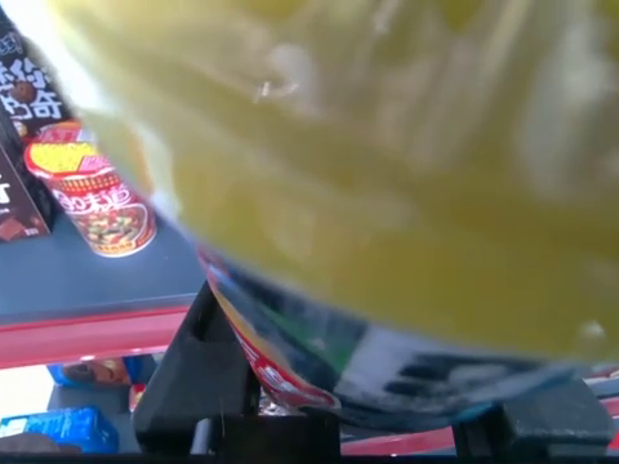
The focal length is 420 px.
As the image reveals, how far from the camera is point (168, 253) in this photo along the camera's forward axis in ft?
1.307

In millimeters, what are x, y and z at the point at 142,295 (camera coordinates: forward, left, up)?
(365, 145, -56)

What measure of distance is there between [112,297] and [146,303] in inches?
1.20

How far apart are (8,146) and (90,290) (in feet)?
0.459

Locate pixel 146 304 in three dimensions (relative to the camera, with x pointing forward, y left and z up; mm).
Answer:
(361, 141, -63)

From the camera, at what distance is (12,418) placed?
1.965ft

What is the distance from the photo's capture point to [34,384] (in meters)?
0.724

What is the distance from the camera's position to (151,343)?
0.369 meters

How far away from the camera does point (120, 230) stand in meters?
0.374

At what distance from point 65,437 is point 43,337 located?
32.1cm

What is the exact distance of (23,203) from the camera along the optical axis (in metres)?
0.383

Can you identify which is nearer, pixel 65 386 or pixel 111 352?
pixel 111 352

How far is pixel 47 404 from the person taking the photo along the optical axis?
0.712 metres

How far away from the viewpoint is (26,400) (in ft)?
2.301

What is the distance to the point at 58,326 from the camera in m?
0.349

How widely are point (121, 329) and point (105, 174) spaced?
13.3 cm

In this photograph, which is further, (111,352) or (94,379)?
(94,379)

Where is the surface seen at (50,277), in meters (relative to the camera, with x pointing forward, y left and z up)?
(0.375, 0.233, -0.041)

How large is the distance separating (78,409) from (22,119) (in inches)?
16.11

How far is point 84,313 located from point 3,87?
275 millimetres
